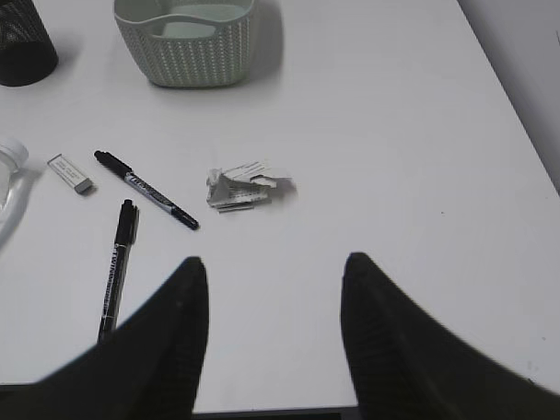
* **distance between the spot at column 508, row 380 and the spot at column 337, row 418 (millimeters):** 292
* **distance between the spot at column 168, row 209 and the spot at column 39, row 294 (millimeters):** 121
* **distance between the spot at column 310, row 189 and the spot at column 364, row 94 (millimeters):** 146
